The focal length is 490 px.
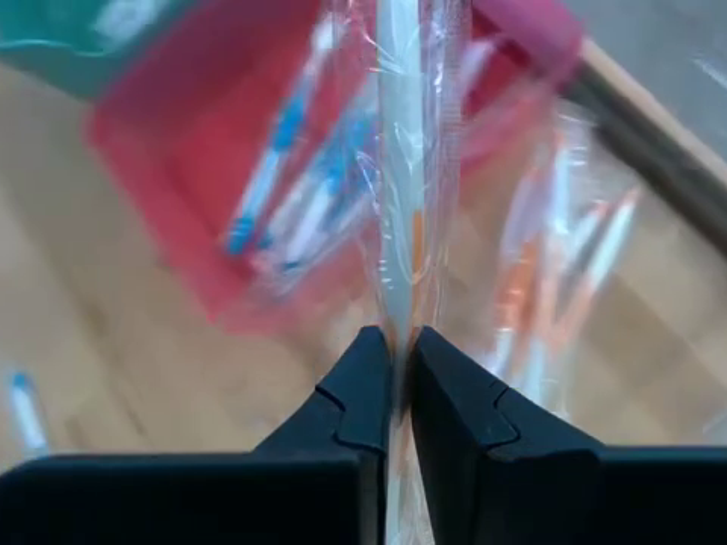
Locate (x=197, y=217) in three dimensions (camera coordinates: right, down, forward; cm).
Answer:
(-12.0, -4.0, 35.6)

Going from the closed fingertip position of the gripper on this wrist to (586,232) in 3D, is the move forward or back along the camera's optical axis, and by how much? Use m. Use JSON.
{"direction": "forward", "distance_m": 0.174}

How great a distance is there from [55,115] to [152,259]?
0.533ft

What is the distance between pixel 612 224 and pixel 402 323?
0.745ft

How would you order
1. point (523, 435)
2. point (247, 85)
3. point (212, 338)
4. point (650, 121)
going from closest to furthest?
point (523, 435)
point (650, 121)
point (212, 338)
point (247, 85)

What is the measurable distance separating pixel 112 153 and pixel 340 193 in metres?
0.148

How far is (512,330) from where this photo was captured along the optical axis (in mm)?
289

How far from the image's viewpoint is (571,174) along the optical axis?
286 mm

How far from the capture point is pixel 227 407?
0.327 meters

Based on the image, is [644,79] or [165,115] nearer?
[644,79]

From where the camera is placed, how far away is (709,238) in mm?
278

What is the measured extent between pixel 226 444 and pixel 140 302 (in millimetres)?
120

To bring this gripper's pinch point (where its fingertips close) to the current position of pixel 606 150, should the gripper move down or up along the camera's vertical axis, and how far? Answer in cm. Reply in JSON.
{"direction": "up", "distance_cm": 8.9}

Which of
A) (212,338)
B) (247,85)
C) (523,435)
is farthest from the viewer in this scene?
(247,85)

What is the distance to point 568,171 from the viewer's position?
28.6cm

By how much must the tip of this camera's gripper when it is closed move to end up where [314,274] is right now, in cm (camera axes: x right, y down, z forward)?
(-4.1, -1.6, 20.1)

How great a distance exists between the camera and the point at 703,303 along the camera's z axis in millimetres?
276

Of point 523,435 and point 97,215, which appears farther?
point 97,215

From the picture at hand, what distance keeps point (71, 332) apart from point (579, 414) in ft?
1.147

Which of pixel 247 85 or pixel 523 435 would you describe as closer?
pixel 523 435

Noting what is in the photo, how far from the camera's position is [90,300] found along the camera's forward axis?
364mm

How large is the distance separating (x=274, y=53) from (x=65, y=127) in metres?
0.186

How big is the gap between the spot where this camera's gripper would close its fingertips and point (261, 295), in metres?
0.222

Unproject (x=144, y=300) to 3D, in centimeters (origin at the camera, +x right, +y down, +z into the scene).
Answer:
(-15.8, 2.0, 35.4)

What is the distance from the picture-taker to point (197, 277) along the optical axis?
0.966 ft

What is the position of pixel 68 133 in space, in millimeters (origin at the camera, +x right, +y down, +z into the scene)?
(-239, -112, 396)

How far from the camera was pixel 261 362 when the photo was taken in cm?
32.8
